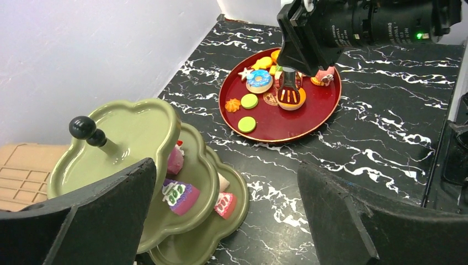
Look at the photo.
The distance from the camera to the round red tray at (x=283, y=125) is 0.561 meters.
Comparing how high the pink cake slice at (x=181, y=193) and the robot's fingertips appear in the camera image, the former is lower.
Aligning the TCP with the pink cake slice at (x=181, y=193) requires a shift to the left.
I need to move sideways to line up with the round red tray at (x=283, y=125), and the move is 0.128 meters right.
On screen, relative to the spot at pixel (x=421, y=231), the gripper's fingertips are higher.
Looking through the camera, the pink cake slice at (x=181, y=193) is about 0.366 meters away.
